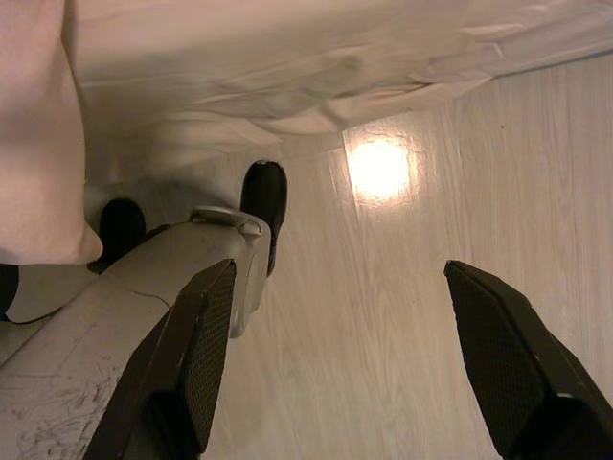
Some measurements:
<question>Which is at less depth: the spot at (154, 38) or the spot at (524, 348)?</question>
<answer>The spot at (524, 348).</answer>
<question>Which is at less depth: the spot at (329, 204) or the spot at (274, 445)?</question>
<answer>The spot at (329, 204).</answer>
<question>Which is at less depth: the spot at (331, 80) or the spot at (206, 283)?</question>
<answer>The spot at (206, 283).</answer>
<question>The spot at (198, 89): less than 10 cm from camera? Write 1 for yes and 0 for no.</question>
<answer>0</answer>
